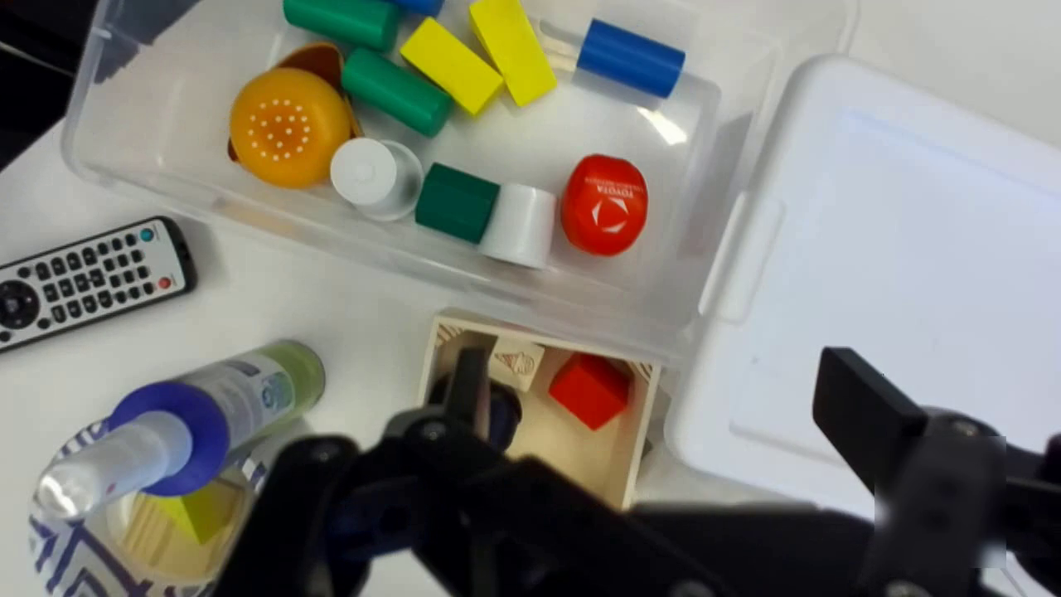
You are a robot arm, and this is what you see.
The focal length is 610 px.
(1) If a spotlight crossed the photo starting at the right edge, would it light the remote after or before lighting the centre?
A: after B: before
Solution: A
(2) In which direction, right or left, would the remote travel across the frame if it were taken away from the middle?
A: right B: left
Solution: B
